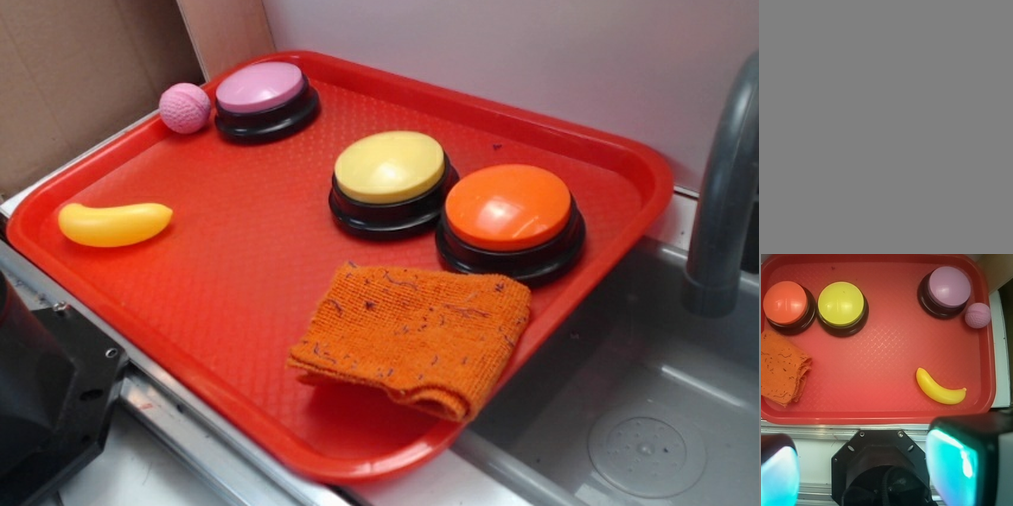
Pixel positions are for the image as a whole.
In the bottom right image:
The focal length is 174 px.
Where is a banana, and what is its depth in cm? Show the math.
Position in the image: (940, 389)
Edges: (916, 379), (962, 400)
Apparent size = sqrt((962 - 916)^2 + (400 - 379)^2) = 51 px
True size ≈ 9.1 cm
Depth = focal length * true size / apparent size = 174 * 9.1 / 51 = 31.0 cm
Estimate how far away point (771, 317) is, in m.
0.28
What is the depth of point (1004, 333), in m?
0.33
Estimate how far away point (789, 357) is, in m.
0.28
